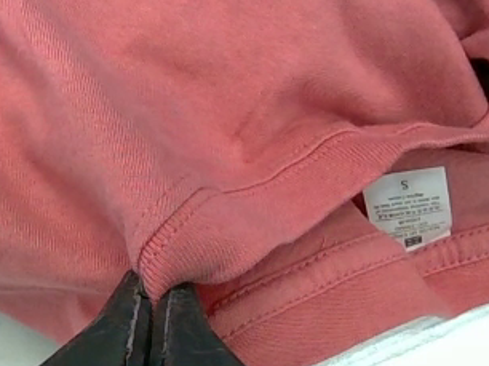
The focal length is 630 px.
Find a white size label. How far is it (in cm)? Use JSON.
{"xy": [408, 206], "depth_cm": 19.6}
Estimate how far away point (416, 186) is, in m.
0.192
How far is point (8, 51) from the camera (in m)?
0.159
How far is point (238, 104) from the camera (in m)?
0.179
